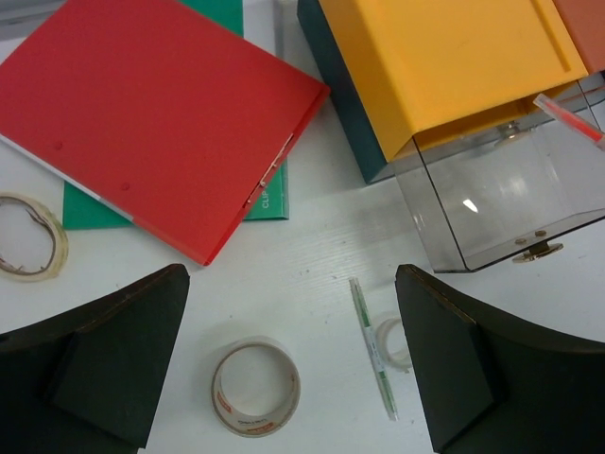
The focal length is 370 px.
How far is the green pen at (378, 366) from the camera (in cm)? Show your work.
Actual span ~ 15.6 cm
Edges: (352, 278), (394, 420)
Span in pixels = sqrt((394 - 352)**2 + (420 - 278)**2) = 148 px
Distance from the camera = focal length * actual span / span in pixels = 370 * 15.6 / 148 = 39.0 cm
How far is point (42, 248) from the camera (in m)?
0.384
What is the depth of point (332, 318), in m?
0.400
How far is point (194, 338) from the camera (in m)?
0.385
